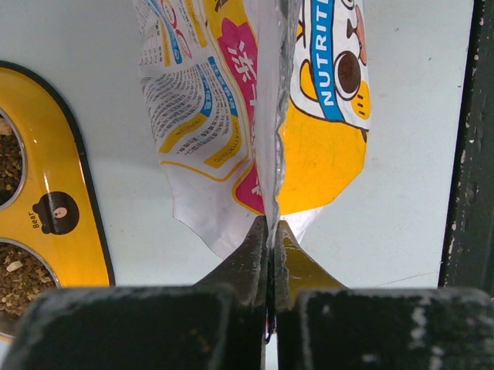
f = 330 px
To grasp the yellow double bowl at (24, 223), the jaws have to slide left.
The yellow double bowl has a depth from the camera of 15.0 in.
